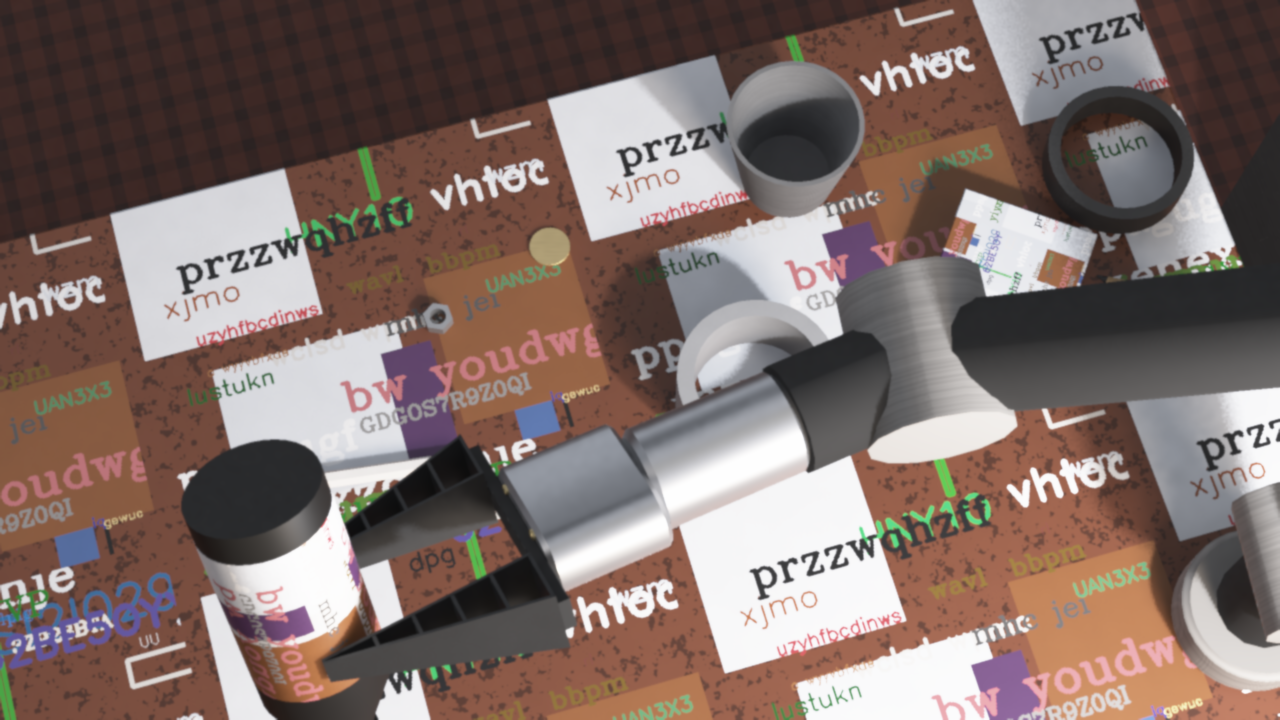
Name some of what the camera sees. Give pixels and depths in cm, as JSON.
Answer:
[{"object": "coin", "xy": [549, 246], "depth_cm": 143.8}]

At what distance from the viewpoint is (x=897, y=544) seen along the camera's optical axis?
137.8cm

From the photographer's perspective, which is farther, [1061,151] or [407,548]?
[1061,151]

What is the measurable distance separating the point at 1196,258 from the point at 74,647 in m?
0.722

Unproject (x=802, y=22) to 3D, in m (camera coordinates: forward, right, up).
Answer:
(2.269, 0.160, 0.332)

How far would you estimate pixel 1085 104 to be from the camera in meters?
1.448

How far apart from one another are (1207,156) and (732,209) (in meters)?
0.922

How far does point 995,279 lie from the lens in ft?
4.612

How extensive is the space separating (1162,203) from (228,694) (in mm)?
639

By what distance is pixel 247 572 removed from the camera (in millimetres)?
934

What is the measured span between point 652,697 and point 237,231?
1.282 feet

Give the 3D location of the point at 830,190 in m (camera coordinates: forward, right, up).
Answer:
(1.419, 0.117, 0.104)

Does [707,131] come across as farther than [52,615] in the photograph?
Yes

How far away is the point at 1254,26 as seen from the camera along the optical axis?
2.270 m

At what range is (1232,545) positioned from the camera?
134.3 cm

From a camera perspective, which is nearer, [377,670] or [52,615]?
[377,670]

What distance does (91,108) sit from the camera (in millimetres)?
2233

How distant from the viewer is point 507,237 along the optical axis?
4.730 ft
